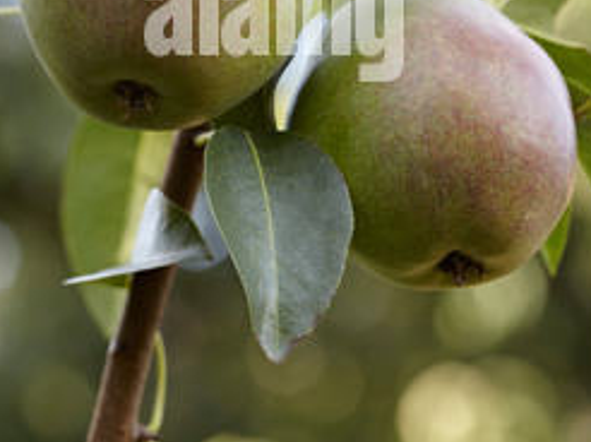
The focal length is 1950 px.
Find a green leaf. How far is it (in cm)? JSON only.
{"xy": [279, 229], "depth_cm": 43.6}
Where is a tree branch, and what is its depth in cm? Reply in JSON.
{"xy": [123, 380], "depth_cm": 52.8}
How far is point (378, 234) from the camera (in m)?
0.465
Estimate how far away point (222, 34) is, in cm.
43.3
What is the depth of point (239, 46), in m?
0.438
